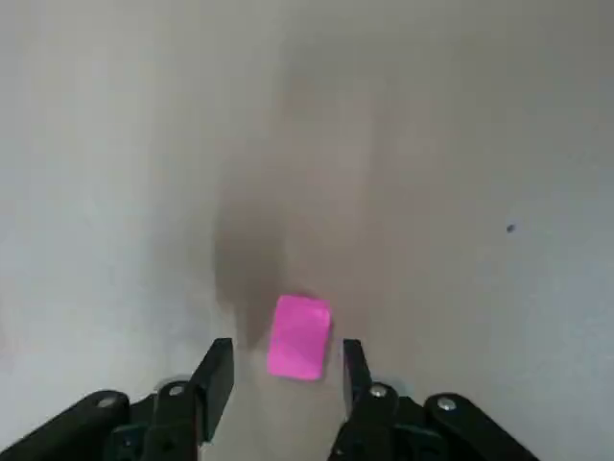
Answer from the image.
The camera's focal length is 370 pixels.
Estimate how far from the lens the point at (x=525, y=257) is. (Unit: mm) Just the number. 159
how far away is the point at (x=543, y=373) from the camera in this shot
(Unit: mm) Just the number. 169
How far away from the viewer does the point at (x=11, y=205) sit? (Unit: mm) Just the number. 161
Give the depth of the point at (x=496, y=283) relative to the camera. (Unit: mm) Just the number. 162
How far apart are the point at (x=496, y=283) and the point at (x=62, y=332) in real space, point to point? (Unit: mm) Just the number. 198
